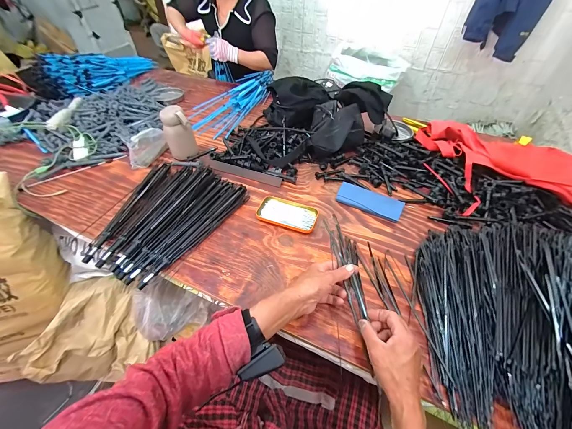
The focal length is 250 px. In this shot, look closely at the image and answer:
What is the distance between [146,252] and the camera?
52.4 cm

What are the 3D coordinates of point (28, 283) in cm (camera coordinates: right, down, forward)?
(-73.9, 19.9, 71.5)

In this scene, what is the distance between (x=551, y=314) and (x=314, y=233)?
1.342 ft

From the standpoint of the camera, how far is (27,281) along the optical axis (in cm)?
71.3

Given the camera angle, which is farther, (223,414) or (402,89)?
(402,89)

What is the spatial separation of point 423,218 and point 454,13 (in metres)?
1.259

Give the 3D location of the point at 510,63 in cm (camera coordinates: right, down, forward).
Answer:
(113.4, -76.2, 125.4)

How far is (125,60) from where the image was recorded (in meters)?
1.208

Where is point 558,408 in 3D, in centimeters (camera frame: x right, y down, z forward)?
(36.5, 26.0, 33.2)

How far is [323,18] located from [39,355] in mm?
1947

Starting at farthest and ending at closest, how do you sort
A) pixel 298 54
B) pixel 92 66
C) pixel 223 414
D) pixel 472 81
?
pixel 298 54 → pixel 472 81 → pixel 92 66 → pixel 223 414

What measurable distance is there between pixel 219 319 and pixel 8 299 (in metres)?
0.759

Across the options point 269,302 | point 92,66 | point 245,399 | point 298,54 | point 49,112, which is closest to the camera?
point 269,302

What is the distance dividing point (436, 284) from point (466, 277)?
0.051 m

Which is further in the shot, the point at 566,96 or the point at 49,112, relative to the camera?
the point at 566,96

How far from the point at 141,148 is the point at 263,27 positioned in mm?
870

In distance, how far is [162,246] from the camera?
53.7cm

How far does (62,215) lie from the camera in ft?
1.993

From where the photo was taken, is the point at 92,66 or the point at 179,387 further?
the point at 92,66

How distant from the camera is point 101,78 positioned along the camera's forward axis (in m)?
1.061

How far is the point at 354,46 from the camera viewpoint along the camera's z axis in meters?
1.423

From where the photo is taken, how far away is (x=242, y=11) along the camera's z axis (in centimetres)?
111.3

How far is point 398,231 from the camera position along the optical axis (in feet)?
1.960
